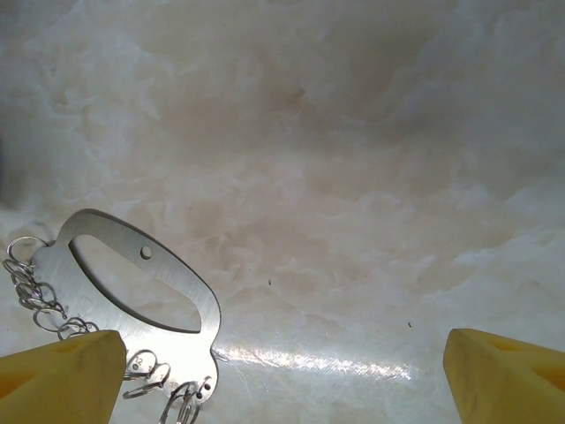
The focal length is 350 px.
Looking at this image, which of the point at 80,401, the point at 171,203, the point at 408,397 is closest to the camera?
the point at 80,401

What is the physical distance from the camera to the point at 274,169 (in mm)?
185

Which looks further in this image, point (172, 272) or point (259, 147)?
point (172, 272)

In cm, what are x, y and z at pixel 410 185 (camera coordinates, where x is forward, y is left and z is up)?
(16.7, -6.1, 1.5)

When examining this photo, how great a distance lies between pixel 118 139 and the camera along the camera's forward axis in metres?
0.211

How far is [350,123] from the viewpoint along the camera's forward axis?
172 mm

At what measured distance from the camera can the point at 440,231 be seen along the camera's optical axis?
0.543ft

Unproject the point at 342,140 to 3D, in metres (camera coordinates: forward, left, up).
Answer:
(0.174, -0.030, 0.038)

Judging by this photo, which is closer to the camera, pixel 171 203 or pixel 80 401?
pixel 80 401

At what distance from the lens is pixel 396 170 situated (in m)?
0.168

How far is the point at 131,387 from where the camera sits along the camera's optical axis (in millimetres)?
226

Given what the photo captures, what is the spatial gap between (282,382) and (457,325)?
0.324 feet

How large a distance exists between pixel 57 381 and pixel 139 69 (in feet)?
0.601

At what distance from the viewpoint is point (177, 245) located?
206 mm

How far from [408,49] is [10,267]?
291 mm

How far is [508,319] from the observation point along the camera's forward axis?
16.1 cm

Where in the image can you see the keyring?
(172, 268)

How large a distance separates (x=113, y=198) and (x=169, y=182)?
0.042 meters
